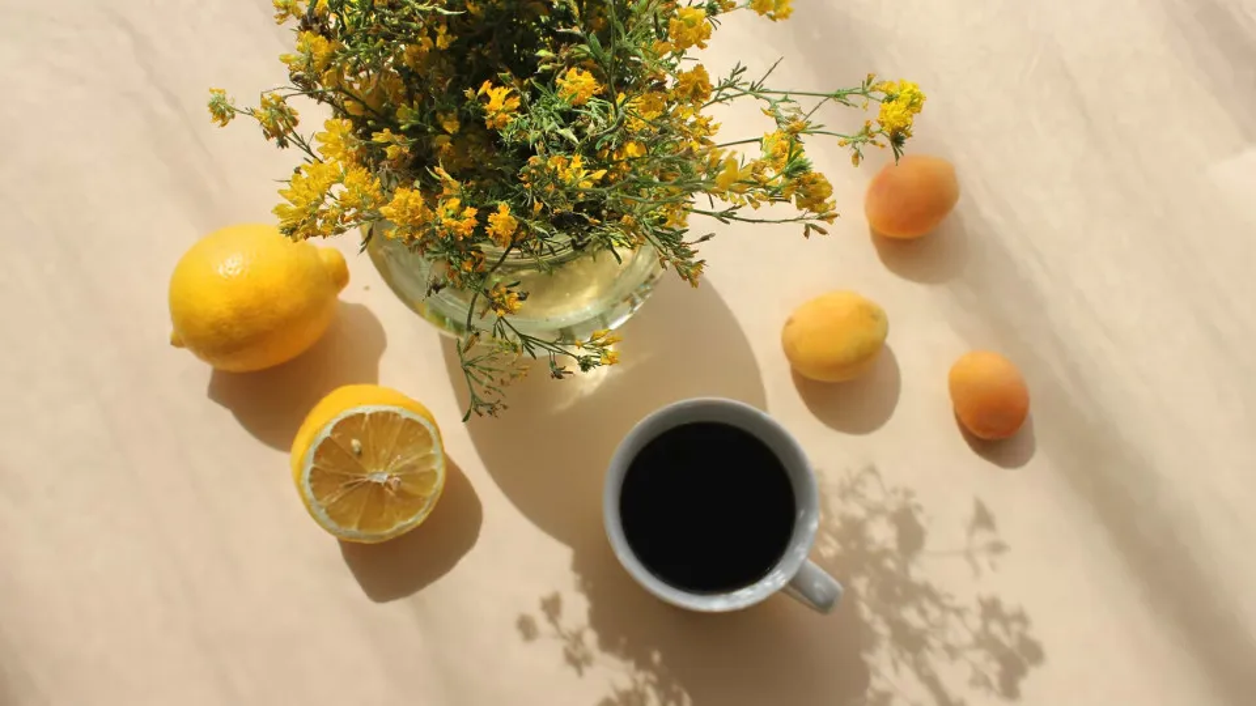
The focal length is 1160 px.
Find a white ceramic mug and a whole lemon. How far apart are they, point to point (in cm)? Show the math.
White ceramic mug: at (806, 510), depth ≈ 50.7 cm
Whole lemon: at (253, 297), depth ≈ 51.4 cm
Gap in the image plane ≈ 26.2 cm
Depth gap = 51.4 - 50.7 = 0.7 cm
Straight-line distance = sqrt(gap in the image plane^2 + depth gap^2) = sqrt(26.2^2 + 0.7^2) = 26.2 cm
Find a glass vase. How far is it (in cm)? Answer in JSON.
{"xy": [544, 281], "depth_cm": 47.5}
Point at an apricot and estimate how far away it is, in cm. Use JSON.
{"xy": [835, 336], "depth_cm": 54.2}
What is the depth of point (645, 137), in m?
0.392
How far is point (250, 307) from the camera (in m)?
0.514
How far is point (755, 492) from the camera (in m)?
0.519
